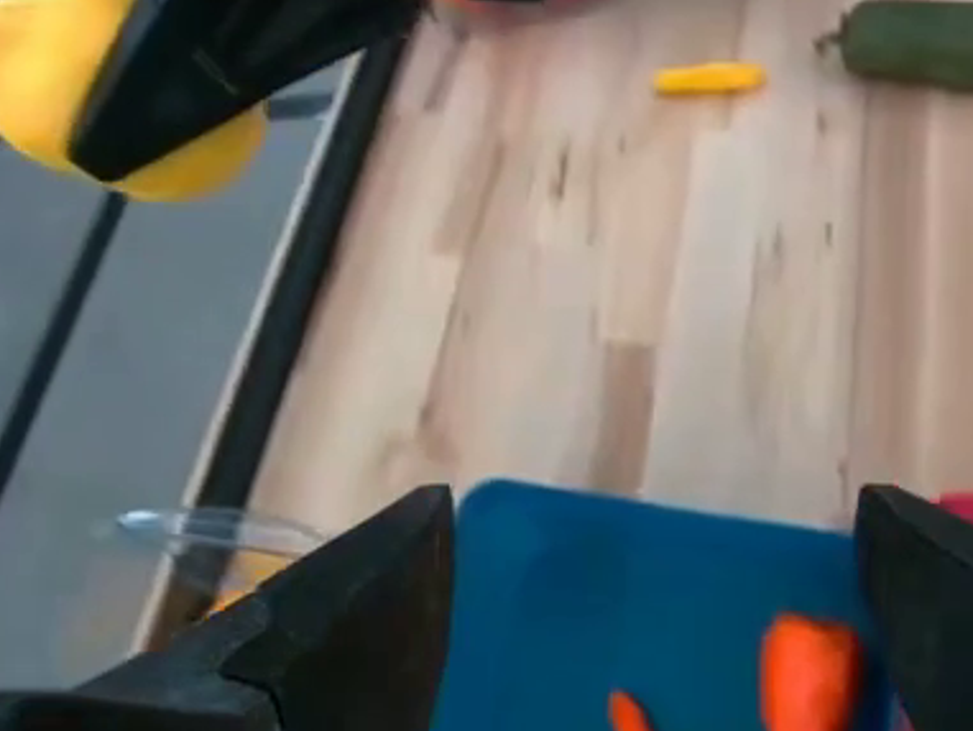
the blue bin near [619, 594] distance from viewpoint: 39.1 centimeters
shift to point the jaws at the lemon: left: 12.2 centimeters / up: 6.6 centimeters
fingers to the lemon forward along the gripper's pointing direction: 8.7 centimeters
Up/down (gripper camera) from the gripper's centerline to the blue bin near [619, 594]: down
